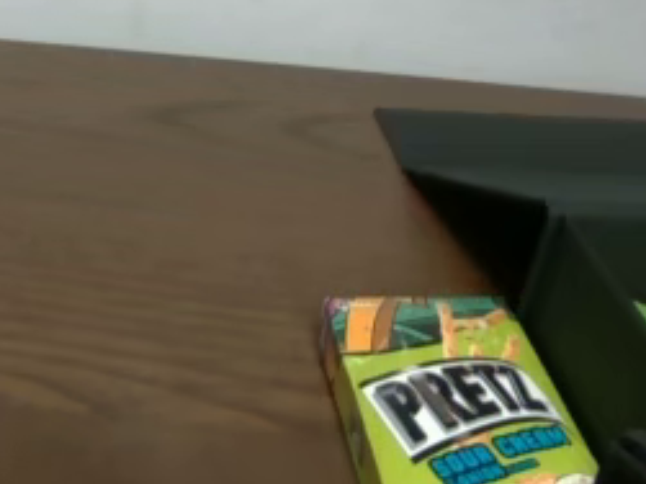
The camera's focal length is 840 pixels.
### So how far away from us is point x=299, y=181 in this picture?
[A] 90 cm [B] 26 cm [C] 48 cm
C

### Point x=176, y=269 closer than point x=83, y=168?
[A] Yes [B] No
A

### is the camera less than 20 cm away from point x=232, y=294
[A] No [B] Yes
A

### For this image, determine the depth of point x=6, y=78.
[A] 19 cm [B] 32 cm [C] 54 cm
C

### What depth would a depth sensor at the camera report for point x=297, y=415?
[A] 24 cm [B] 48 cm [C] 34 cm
C

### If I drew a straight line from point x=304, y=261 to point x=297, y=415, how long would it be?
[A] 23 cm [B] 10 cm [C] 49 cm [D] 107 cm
B

